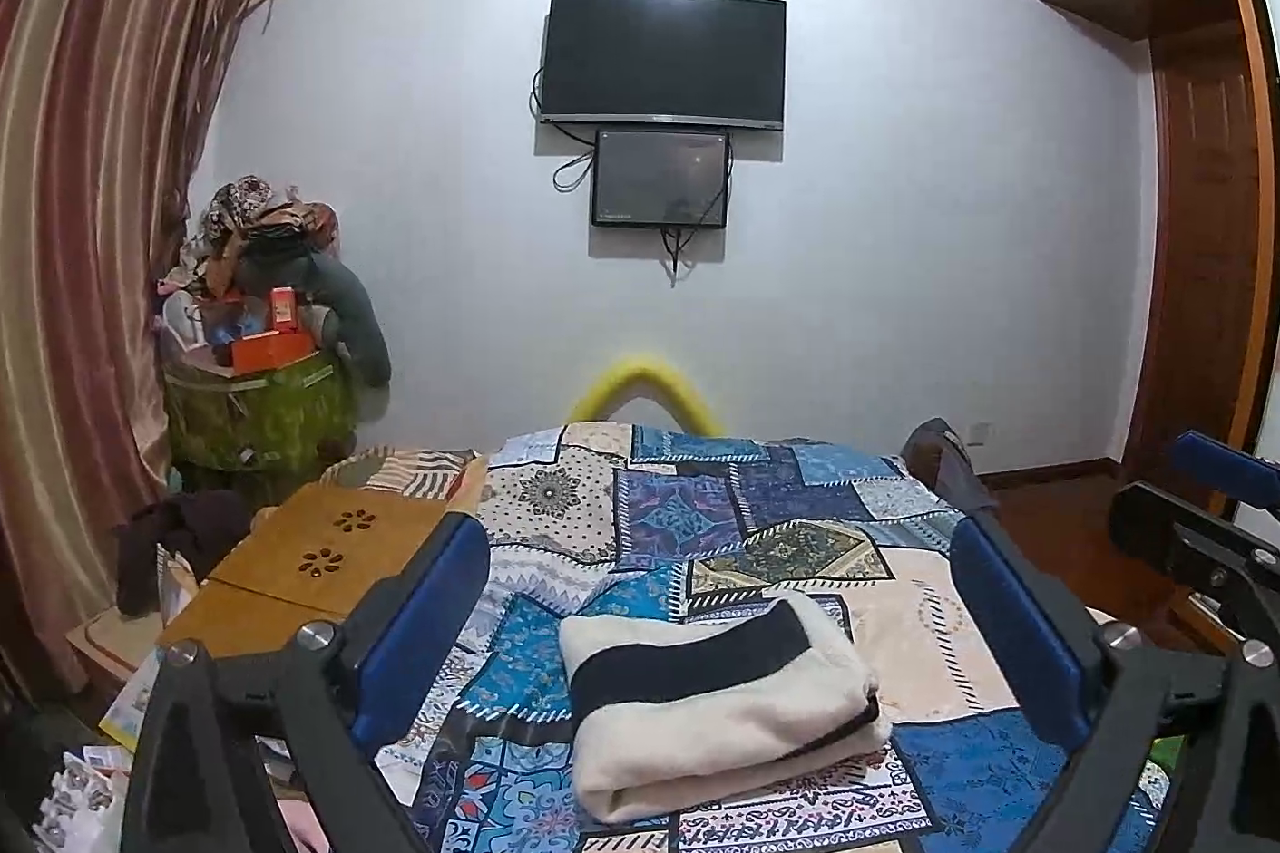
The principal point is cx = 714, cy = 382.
Q: Give three numbers, x, y, z, in mm: the position of the big dark TV relative to the camera, with axes x right, y down, z forward.
A: (-162, -901, 1473)
Q: What would the coordinates of the small screen be in the camera's reference frame (x right, y down, z forward), in mm?
A: (-166, -526, 1550)
